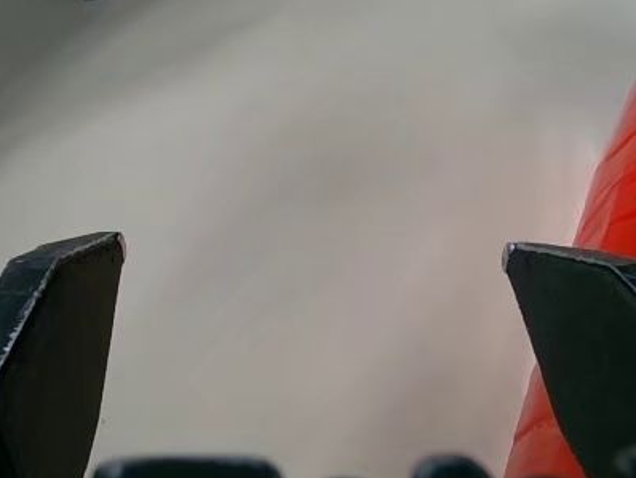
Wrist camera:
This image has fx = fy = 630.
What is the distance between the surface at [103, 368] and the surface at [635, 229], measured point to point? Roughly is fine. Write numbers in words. one hundred nineteen millimetres
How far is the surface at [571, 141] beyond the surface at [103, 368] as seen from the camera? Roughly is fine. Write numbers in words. one hundred fifty-three millimetres
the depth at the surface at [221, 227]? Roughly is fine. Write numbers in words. two hundred twenty-eight millimetres
